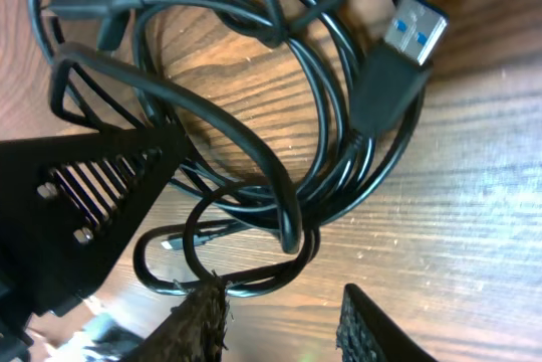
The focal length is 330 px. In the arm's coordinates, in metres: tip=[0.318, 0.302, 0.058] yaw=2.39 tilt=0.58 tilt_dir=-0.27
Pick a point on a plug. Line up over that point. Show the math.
Plug: at (396, 65)
Spot straight below the gripper: (354, 192)
Error right in the picture ~ 0.008 m
Error up in the picture ~ 0.056 m
Picture right, in the arm's axes = (cos(yaw), sin(yaw)) = (cos(2.39), sin(2.39)) = (-0.731, 0.683)
Picture up, in the arm's axes = (-sin(yaw), cos(yaw)) = (-0.683, -0.731)
Move = error right * picture right + error up * picture up = 0.008 * (-0.731, 0.683) + 0.056 * (-0.683, -0.731) = (-0.044, -0.035) m
Goal = tip + move = (0.318, 0.302) + (-0.044, -0.035) = (0.274, 0.267) m
Distance to move = sqrt((-0.044)**2 + (-0.035)**2) = 0.056 m
Lined up before the move (within 0.02 m)? 0.056 >= 0.02, so no
